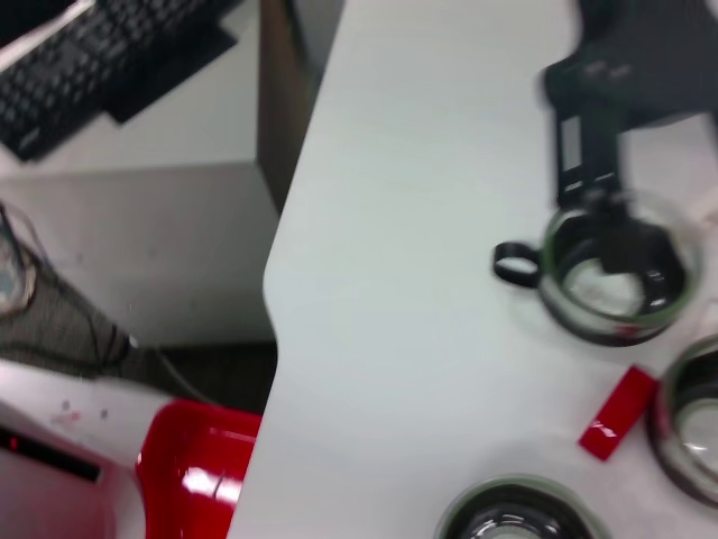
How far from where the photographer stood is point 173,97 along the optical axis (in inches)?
29.27

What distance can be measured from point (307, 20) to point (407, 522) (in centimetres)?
65.5

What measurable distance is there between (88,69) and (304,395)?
21.03 inches

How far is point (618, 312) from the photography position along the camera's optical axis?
1.210 feet

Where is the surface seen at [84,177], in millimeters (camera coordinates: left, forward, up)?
(295, 720, 99)

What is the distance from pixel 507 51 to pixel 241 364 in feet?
2.65

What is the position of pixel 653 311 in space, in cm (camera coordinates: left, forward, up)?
(-13.9, 33.1, -1.9)

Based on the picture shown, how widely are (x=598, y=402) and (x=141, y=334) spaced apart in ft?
2.87

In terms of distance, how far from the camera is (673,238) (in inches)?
13.55

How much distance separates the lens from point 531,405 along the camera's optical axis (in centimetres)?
35.2

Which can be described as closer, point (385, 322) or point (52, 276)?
point (385, 322)

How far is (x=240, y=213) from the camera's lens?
78.1cm

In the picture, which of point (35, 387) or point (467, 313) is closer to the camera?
point (467, 313)

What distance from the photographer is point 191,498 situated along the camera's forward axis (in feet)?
2.72

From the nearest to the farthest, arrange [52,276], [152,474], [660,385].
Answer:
[660,385] → [152,474] → [52,276]

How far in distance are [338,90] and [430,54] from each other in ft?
0.22

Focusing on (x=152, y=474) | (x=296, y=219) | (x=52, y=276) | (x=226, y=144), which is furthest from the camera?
(x=52, y=276)

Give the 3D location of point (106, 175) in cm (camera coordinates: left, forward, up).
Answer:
(27.2, 71.7, 10.1)

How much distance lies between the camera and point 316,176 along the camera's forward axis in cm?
43.4

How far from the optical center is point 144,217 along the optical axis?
78.4 cm

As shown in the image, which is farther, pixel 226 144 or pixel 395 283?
pixel 226 144

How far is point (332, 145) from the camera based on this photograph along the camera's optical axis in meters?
0.44

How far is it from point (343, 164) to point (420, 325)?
4.82 inches
